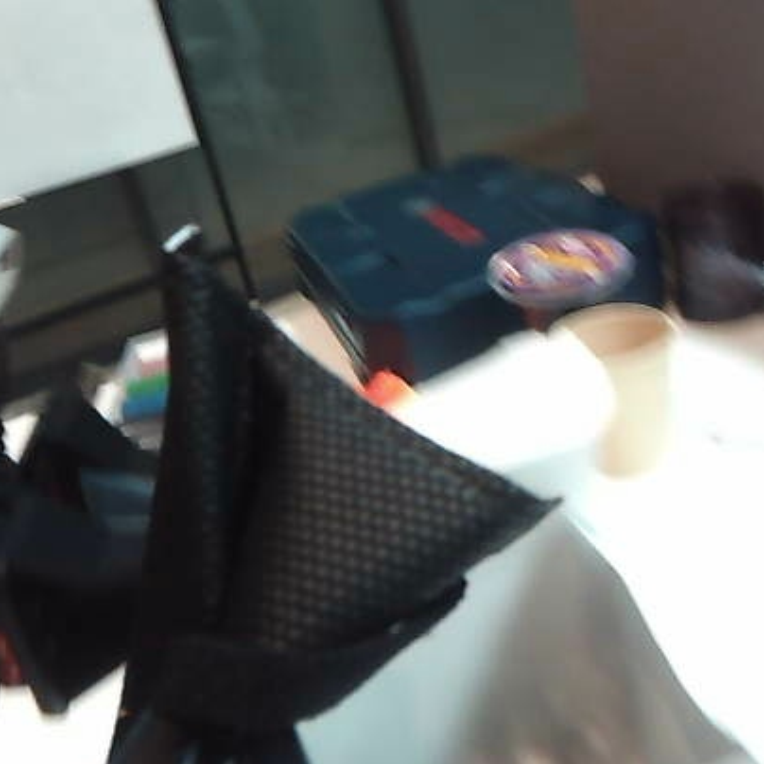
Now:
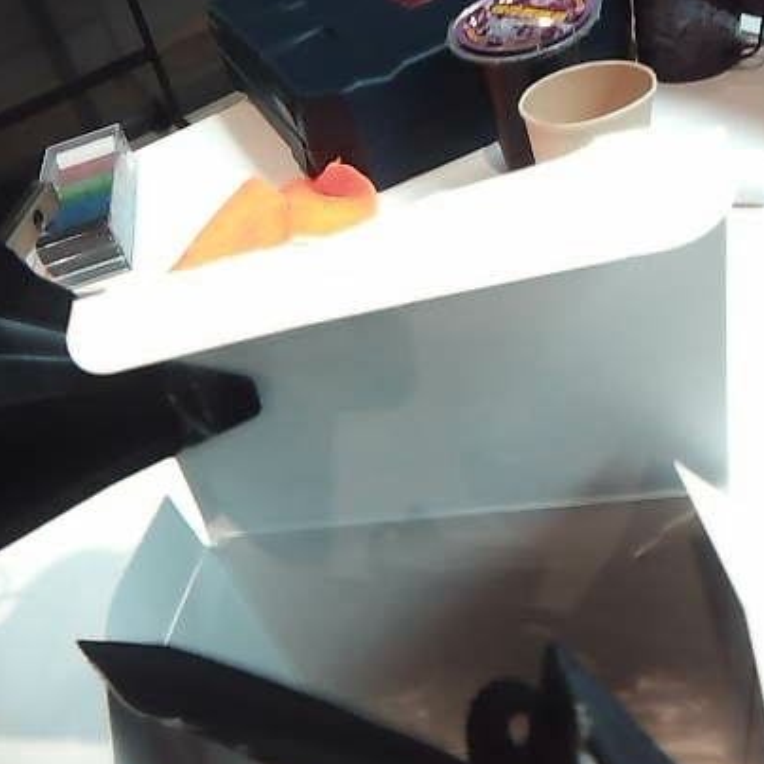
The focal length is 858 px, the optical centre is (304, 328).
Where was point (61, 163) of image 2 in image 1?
[141, 355]
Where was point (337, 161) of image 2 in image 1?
[387, 371]
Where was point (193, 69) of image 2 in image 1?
[273, 265]
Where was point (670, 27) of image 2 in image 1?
[701, 275]
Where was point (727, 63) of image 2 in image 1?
[756, 306]
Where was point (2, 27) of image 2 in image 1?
[105, 220]
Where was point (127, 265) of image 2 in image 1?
hidden
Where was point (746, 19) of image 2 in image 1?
out of view
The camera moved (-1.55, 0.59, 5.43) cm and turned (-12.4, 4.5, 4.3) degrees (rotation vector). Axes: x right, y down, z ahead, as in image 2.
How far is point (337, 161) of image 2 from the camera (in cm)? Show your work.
Match in image 1: (387, 371)
Lens distortion: small
Without the rotation = (387, 371) rotated by (12.4, -4.5, -4.3) degrees = (316, 180)
Disparity in x = 316 - 337 = -21 px
Pixels from centre = 316 - 304 = 12 px
Depth = (focal length * move right - pixels from centre * move ahead) / disparity = (858 * (-1.55) - 12 * 5.43) / (-21) = (-1329.9 - 65.16) / (-21) = -1395.06 / (-21) = 66.4 cm
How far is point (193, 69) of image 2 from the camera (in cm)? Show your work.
Match in image 1: (273, 265)
Lens distortion: small
Without the rotation = (273, 265) rotated by (12.4, -4.5, -4.3) degrees = (190, 77)
Disparity in y = 77 - 69 = 8 px, too small to triangulate
Estimated depth ~ 278.8 cm
